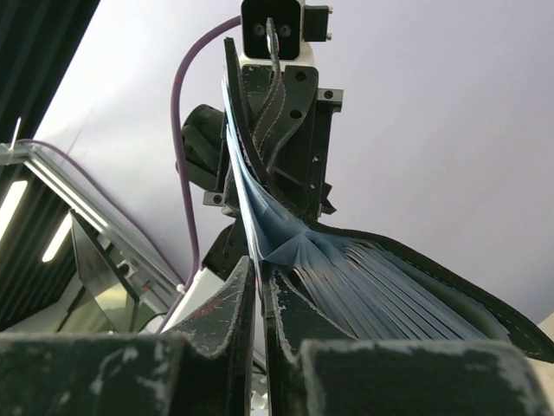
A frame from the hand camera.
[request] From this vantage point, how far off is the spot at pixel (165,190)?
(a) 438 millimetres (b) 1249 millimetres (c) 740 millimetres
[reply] (c)
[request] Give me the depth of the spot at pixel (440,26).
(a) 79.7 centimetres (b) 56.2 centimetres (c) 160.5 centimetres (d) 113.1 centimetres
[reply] (b)
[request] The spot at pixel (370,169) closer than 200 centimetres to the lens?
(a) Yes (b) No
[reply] (a)
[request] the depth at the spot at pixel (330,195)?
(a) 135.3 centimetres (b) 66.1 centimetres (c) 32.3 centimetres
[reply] (b)
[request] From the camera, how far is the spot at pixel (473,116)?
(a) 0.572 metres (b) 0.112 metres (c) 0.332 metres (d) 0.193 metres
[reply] (a)
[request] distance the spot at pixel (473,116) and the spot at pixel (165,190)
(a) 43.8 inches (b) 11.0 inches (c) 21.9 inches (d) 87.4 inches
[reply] (c)
